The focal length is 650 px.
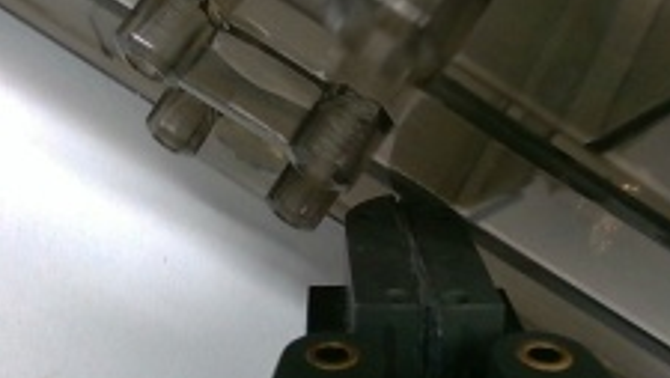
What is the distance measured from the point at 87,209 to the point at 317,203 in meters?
0.056

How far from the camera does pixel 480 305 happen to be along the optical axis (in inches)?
2.97

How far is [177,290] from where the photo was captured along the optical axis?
0.414 ft

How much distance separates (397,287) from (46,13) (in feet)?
0.302

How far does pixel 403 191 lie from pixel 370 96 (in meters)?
0.022

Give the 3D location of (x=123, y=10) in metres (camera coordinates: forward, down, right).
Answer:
(0.104, -0.028, -0.034)

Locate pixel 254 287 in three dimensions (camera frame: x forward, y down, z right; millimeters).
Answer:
(128, 20, -16)

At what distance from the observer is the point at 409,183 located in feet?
0.313

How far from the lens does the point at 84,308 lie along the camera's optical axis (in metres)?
0.123

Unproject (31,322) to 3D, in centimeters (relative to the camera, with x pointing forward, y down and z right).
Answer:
(12.1, 2.5, -5.7)

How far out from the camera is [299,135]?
0.274 feet

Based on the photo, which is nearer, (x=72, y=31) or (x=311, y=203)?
(x=311, y=203)

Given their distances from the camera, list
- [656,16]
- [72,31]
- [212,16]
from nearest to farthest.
[656,16]
[212,16]
[72,31]

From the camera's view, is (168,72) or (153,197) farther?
(153,197)

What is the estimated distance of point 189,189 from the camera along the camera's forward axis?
0.428 feet

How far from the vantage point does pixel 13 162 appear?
0.416 feet

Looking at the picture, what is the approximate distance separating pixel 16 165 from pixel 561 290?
0.338 ft

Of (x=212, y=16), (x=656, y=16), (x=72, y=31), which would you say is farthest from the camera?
(x=72, y=31)

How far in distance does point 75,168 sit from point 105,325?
0.032 meters

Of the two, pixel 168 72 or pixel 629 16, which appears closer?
pixel 629 16

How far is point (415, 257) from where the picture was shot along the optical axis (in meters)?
0.086

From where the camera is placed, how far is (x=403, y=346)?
0.251ft
